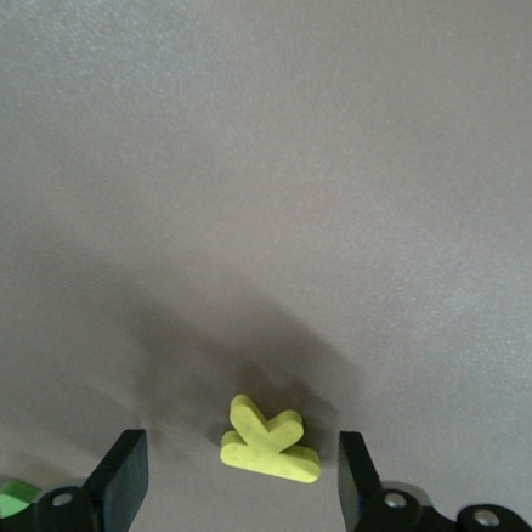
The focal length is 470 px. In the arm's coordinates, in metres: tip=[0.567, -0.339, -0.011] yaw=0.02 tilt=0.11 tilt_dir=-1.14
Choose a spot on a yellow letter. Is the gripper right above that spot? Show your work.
Yellow letter: pixel (267, 440)
Going straight down, the gripper lands at: (241, 468)
Error right in the picture ~ 0.008 m
Error up in the picture ~ 0.017 m
Picture right, in the arm's axes = (cos(yaw), sin(yaw)) = (cos(0.02), sin(0.02)) = (1.000, 0.020)
Picture up, in the arm's axes = (-sin(yaw), cos(yaw)) = (-0.020, 1.000)
Move = error right * picture right + error up * picture up = 0.008 * (1.000, 0.020) + 0.017 * (-0.020, 1.000) = (0.008, 0.017) m
New position = tip + move = (0.567, -0.339) + (0.008, 0.017) = (0.575, -0.322) m
Distance to move = sqrt(0.008**2 + 0.017**2) = 0.019 m
Lined up (within 0.02 m)? 0.019 < 0.02, so yes
